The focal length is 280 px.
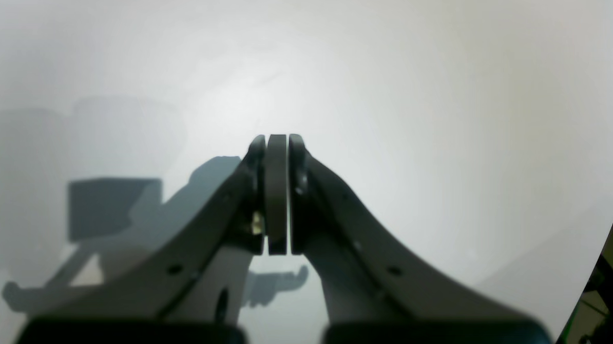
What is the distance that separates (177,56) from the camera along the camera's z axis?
141 millimetres

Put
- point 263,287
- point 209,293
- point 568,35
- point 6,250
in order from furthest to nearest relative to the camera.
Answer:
point 568,35 > point 263,287 > point 6,250 > point 209,293

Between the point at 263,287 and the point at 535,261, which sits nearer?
the point at 263,287

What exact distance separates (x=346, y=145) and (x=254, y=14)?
0.306ft

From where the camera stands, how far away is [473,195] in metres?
0.238

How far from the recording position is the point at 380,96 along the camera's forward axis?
0.189 meters

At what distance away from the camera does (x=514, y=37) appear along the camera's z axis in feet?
0.751

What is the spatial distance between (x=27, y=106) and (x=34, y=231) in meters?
0.058

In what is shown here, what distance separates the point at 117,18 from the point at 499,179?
294mm

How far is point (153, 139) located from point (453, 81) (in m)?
0.207

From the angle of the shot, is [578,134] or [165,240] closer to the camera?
[165,240]

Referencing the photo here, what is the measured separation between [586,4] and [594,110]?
10.3 cm

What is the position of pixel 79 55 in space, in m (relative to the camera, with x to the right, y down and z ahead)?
(-0.104, -0.053, 0.126)

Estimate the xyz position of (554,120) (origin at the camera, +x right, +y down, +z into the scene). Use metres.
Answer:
(0.233, -0.048, 0.266)

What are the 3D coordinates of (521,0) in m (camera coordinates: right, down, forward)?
(0.172, -0.138, 0.225)

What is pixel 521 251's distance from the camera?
279 millimetres

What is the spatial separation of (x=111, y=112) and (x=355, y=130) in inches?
5.38

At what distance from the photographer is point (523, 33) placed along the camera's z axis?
0.762ft

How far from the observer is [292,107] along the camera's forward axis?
167 millimetres

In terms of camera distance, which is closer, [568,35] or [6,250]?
[6,250]

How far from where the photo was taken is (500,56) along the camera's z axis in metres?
0.226

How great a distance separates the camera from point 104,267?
0.143 m

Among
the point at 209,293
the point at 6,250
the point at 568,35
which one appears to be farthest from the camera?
the point at 568,35
